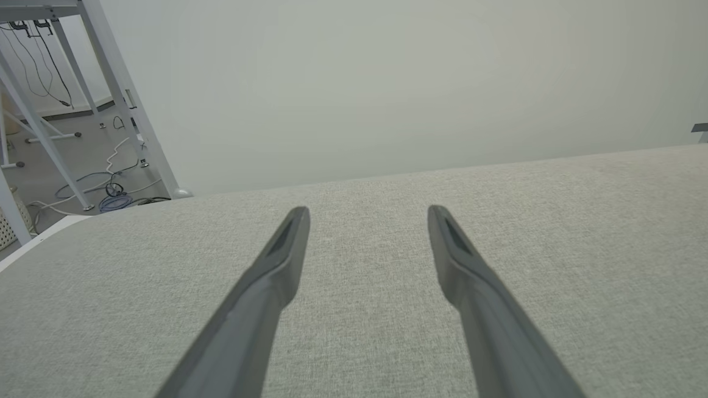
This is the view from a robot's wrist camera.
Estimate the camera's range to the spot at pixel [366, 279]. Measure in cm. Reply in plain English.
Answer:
From the viewpoint of this photo, the spot at pixel [366, 279] is 22.1 centimeters away.
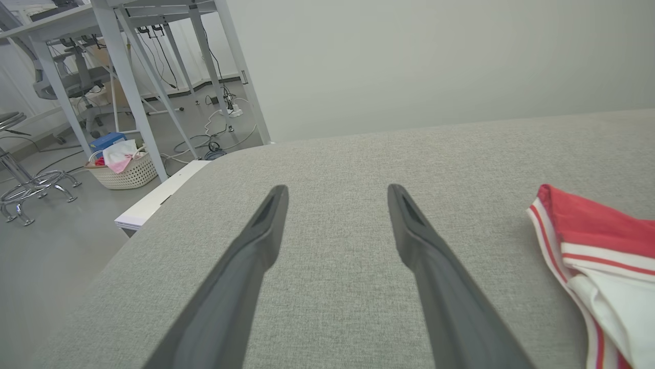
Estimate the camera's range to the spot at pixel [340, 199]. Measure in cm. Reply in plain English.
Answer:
From the viewpoint of this photo, the spot at pixel [340, 199] is 29.8 centimeters away.
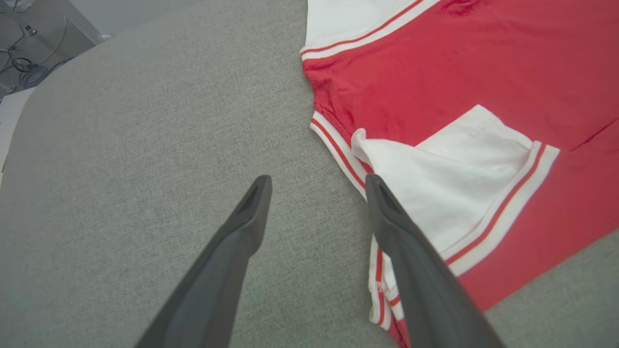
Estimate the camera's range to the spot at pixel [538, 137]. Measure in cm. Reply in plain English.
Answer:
From the viewpoint of this photo, the spot at pixel [538, 137] is 17.9 centimeters away.
